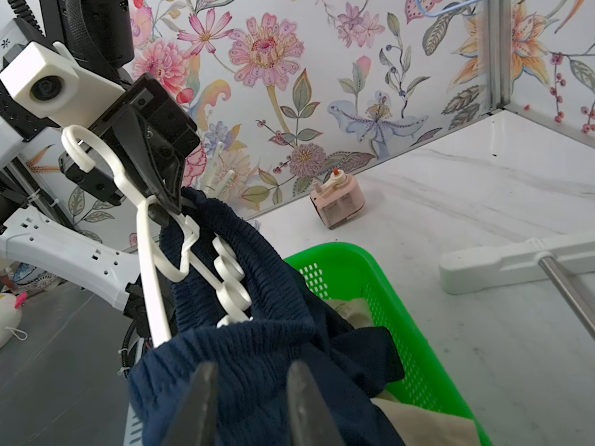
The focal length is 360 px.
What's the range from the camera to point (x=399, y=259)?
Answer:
About 598 mm
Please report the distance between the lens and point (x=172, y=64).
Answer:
About 652 mm
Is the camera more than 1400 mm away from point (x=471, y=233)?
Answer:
No
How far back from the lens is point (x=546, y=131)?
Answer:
About 710 mm
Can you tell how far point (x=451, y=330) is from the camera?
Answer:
About 495 mm
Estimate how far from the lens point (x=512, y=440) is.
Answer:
About 403 mm
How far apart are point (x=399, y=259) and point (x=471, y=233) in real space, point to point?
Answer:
About 112 mm
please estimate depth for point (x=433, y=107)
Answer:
About 846 mm
